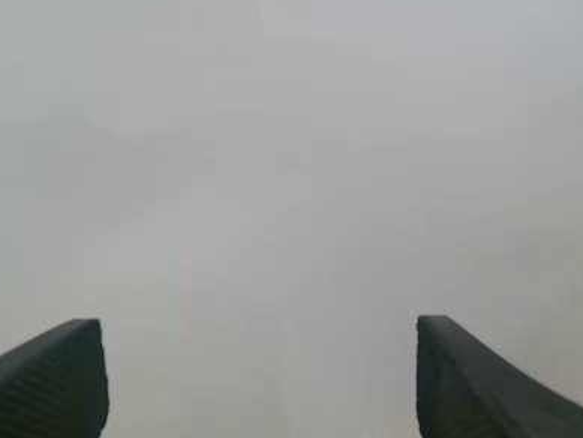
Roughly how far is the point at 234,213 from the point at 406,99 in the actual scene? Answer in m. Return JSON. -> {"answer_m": 0.119}
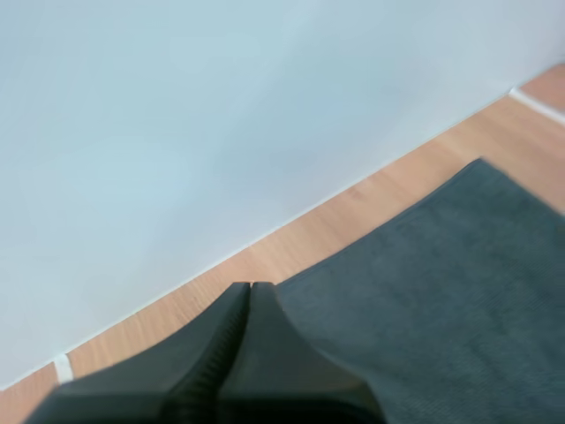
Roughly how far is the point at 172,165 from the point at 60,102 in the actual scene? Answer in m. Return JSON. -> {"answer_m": 0.078}
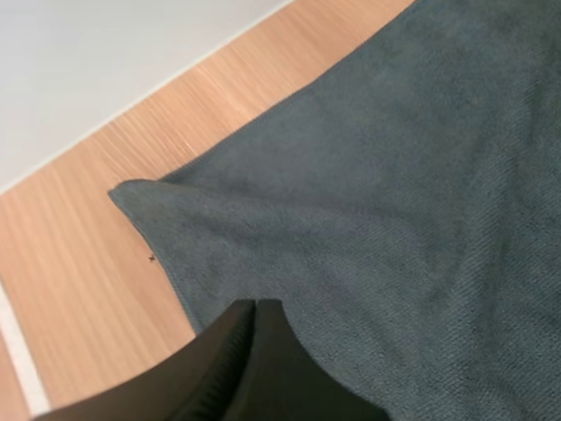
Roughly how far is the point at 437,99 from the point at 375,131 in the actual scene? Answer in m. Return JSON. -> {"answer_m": 0.048}
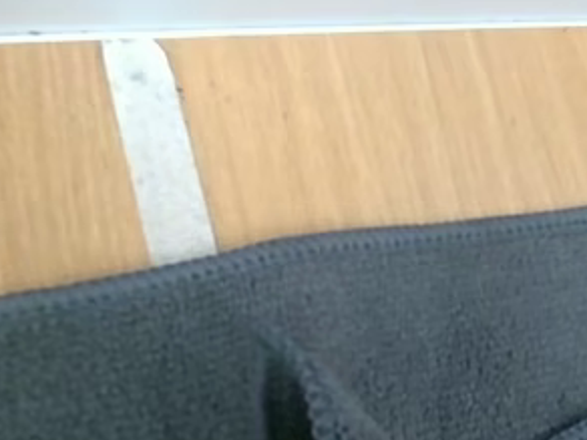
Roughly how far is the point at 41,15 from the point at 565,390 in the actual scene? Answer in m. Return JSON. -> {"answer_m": 0.121}
